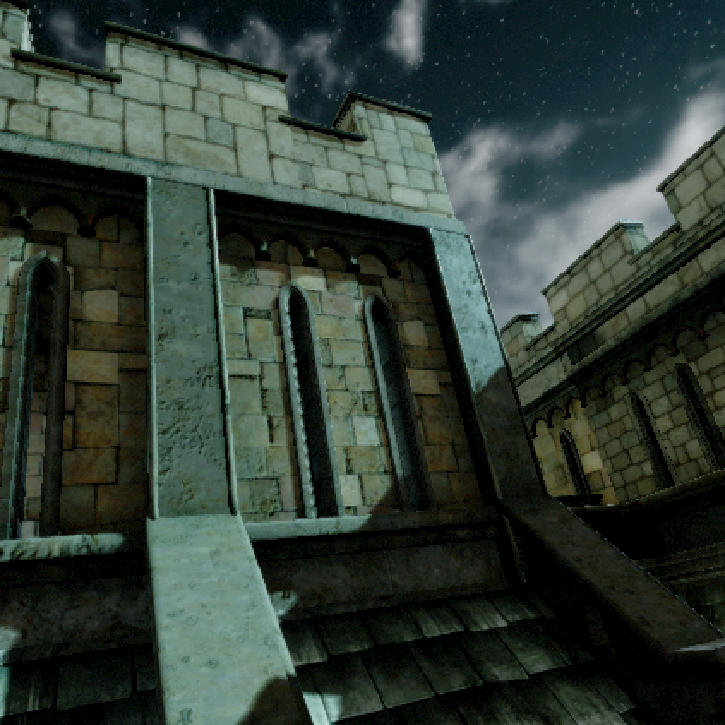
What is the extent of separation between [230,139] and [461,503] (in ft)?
15.1

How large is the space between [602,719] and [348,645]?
1879 millimetres

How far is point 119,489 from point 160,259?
2.11m

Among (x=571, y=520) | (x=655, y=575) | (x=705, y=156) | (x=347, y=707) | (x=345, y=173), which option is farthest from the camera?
(x=705, y=156)

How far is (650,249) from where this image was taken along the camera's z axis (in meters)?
9.76

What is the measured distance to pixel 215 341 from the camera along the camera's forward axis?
16.0ft

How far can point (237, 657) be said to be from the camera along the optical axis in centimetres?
288

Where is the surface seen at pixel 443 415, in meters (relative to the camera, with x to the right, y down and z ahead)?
(0.85, 0.58, 5.81)

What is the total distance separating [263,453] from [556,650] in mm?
2930

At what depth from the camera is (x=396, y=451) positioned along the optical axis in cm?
529

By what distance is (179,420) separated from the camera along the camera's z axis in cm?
438

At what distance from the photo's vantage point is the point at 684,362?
9241mm

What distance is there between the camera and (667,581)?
5459 mm

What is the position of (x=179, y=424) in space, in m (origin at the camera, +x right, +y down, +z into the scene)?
(-1.48, 0.51, 4.37)

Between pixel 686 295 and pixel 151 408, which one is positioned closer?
pixel 151 408

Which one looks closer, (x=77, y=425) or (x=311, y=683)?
(x=311, y=683)

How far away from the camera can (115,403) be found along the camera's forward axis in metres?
4.51

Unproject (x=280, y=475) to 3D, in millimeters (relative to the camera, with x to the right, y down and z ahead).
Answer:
(-728, 1007, 4751)

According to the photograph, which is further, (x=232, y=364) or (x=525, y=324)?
(x=525, y=324)

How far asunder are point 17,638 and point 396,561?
9.45 feet

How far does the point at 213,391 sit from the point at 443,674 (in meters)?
2.86

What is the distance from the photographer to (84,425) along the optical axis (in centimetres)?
432

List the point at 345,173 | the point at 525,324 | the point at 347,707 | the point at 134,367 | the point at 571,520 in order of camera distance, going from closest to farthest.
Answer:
the point at 347,707, the point at 134,367, the point at 571,520, the point at 345,173, the point at 525,324
